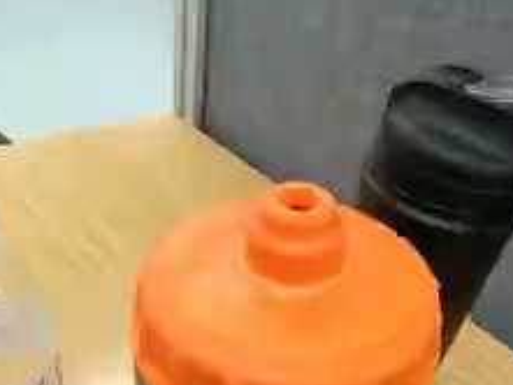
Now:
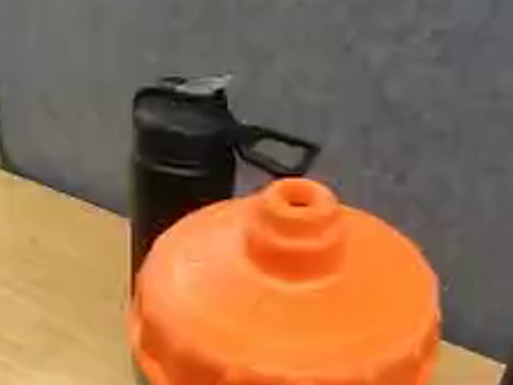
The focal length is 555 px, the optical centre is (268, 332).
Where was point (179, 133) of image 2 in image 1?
[457, 158]
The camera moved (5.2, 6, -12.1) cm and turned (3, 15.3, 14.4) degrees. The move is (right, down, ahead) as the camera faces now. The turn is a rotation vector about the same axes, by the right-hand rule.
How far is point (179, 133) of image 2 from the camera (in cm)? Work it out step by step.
Match in image 1: (457, 158)
Lens distortion: small
Corrected for the turn = (457, 158) rotated by (-3, -15.3, -14.4) degrees = (260, 175)
Parallax in x = 260 - 179 = 81 px
Pixels from centre = 260 - 268 = -8 px
Depth = (focal length * move right - pixels from centre * move ahead) / parallax = (555 * 5.2 - (-8) * (-12.1)) / 81 = (2886 - 96.8) / 81 = 2789.2 / 81 = 34.4 cm
